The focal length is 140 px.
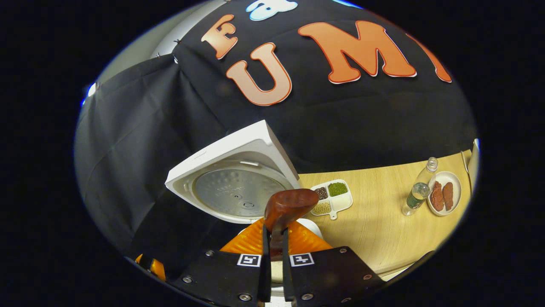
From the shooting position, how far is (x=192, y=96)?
64.7 cm

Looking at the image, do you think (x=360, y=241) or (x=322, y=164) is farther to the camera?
(x=322, y=164)

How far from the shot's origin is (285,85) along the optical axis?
1.521 feet

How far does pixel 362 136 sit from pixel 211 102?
2.621 ft

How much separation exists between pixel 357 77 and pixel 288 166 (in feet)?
1.43

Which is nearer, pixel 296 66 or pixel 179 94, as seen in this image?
pixel 296 66

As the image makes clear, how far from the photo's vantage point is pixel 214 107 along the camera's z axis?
2.307 feet

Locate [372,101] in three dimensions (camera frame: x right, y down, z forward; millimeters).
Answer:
(348, -217, 349)

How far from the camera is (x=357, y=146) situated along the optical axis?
19.78 inches

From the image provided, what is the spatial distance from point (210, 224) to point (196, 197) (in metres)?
0.79

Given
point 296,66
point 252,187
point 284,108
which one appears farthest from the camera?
point 284,108

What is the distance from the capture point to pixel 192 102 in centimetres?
65.9

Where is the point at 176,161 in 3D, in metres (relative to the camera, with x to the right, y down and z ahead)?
(-0.594, 0.041, 0.675)

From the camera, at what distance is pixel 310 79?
1.333 ft

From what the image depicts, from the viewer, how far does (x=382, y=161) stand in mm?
473

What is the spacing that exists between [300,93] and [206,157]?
17.58 inches

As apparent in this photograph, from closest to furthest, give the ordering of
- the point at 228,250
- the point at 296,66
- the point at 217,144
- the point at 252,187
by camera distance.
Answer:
the point at 228,250 < the point at 217,144 < the point at 252,187 < the point at 296,66

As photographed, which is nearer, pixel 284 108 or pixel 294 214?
pixel 294 214

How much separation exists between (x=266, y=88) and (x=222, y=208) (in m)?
0.52

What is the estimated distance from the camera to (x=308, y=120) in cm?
53.7

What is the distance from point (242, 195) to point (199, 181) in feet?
0.26

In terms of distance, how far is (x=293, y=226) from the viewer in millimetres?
112

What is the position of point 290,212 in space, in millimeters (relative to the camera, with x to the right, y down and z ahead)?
(10, 39, 77)
